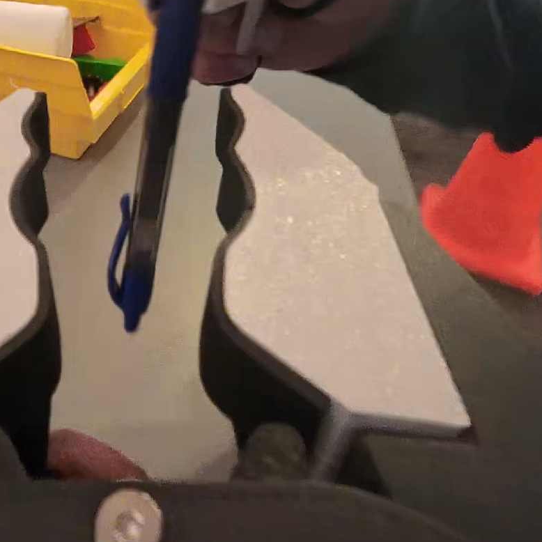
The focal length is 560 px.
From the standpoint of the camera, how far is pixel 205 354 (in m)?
0.08

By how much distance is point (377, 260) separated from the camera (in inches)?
3.48

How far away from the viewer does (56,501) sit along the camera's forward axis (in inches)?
2.12

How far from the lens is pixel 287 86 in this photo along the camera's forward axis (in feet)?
2.10

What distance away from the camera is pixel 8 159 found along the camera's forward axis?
91 millimetres

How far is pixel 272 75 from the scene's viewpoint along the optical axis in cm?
65.5
